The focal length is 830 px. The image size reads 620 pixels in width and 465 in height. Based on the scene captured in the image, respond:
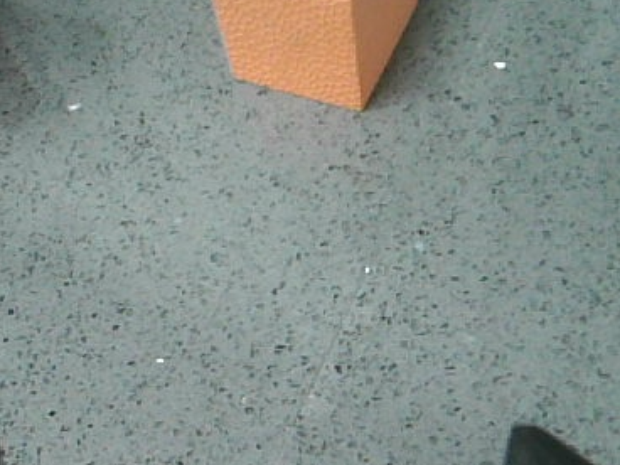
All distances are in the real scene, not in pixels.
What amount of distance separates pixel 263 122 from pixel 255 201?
1.55 inches

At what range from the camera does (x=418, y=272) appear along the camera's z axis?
0.984 ft

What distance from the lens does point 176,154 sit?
1.122 feet

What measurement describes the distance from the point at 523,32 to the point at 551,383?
0.152m

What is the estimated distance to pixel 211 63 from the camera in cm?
36.6

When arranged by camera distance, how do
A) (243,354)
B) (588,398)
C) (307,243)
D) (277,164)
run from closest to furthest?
(588,398) → (243,354) → (307,243) → (277,164)

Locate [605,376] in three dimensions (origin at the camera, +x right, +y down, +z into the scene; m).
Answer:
(0.094, 0.046, 0.272)

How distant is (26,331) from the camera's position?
0.307 metres

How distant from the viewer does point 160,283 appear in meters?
0.310

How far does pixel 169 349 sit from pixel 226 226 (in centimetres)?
5.4

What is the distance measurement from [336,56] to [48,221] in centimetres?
13.2

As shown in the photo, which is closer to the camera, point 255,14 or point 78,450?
point 78,450

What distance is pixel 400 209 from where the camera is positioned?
1.033 ft

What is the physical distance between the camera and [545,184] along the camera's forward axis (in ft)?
1.026

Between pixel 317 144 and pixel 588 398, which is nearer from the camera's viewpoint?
pixel 588 398

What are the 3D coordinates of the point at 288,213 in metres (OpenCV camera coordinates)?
(-0.008, -0.007, 0.320)

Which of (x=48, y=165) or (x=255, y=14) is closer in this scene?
(x=255, y=14)

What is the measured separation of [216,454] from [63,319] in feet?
0.269

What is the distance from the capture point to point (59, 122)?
360 mm

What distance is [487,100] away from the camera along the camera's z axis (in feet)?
1.104

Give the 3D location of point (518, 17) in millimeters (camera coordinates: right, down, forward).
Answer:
(85, -88, 357)

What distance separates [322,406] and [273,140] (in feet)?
0.381

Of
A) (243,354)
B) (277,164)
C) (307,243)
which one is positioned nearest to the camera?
(243,354)
